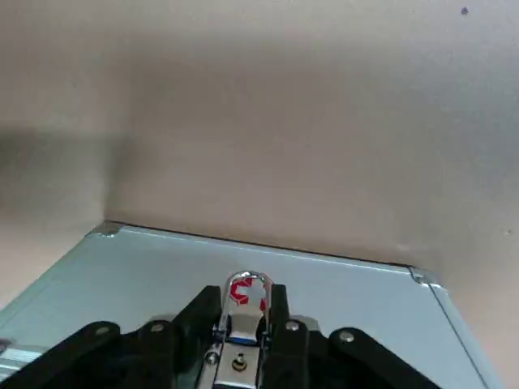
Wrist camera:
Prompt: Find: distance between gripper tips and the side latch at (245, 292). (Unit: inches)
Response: 0.5

